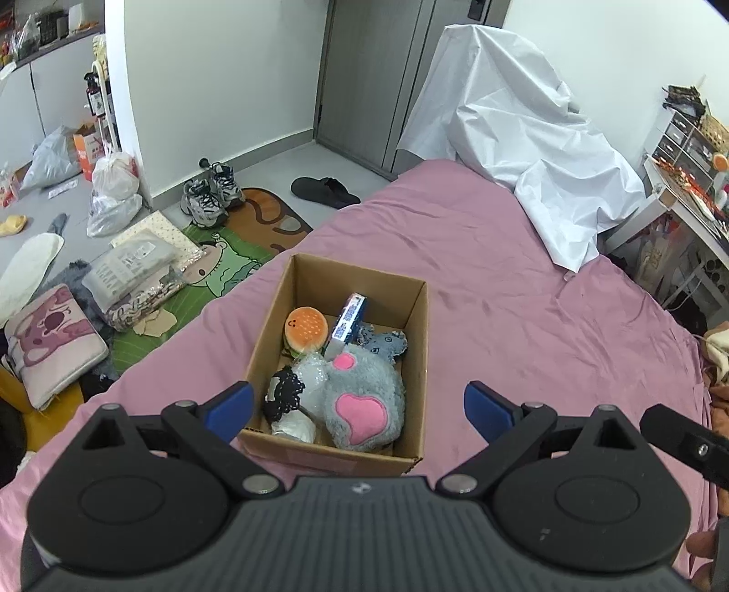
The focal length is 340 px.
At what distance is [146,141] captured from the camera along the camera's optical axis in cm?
93.4

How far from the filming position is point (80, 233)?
1.00 meters

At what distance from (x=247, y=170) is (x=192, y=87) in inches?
19.82

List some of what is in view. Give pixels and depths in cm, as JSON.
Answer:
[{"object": "blue-printed carton", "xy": [347, 321], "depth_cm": 35.8}]

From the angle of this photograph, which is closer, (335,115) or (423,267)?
(423,267)

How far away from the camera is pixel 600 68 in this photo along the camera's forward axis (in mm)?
651

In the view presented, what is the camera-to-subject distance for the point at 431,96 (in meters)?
0.76

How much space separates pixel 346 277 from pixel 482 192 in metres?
0.45

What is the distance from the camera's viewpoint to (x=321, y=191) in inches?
49.35

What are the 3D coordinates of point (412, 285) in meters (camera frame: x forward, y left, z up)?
(0.370, -0.057, 0.020)

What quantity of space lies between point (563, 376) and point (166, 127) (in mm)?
1355

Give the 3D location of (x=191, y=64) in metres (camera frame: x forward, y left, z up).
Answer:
(0.861, 0.591, 0.841)

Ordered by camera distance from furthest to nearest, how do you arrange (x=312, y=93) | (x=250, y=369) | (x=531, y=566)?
(x=312, y=93)
(x=250, y=369)
(x=531, y=566)

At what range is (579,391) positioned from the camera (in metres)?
0.39

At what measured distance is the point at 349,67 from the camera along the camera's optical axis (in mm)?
1256

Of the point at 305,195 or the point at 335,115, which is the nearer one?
the point at 305,195

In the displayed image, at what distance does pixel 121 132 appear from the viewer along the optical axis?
0.94 meters

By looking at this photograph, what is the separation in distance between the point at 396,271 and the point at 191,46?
3.601 ft
